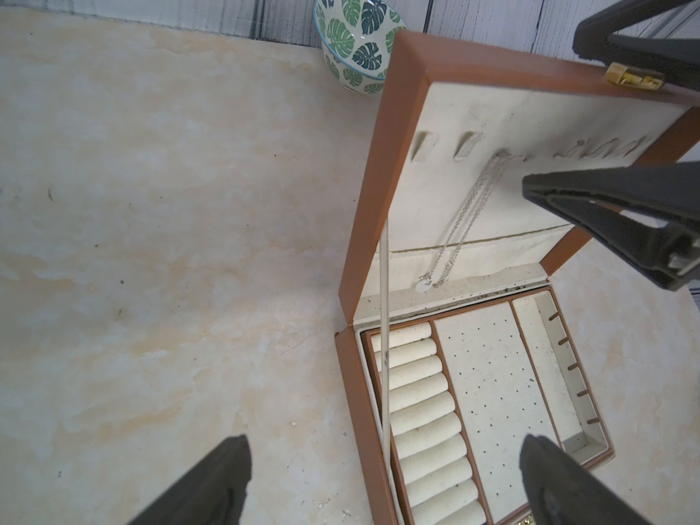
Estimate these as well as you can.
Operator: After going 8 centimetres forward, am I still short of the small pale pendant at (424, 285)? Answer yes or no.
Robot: Yes.
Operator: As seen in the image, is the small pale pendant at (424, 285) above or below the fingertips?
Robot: In the image, the small pale pendant at (424, 285) is above the fingertips.
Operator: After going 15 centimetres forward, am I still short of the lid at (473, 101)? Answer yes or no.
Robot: No.
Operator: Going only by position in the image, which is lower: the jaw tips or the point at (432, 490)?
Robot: In the image, the point at (432, 490) appears lower than the jaw tips.
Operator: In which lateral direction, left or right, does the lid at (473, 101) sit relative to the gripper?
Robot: Pretty sure it's right.
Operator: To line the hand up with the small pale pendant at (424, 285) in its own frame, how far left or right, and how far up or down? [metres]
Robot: Go 0.04 metres to the right and 0.03 metres down.
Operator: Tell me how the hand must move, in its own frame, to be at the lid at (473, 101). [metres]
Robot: The fingertips will meet the lid at (473, 101) after a gripper-frame move of 0.04 metres to the right, 0.09 metres up and 0.06 metres forward.
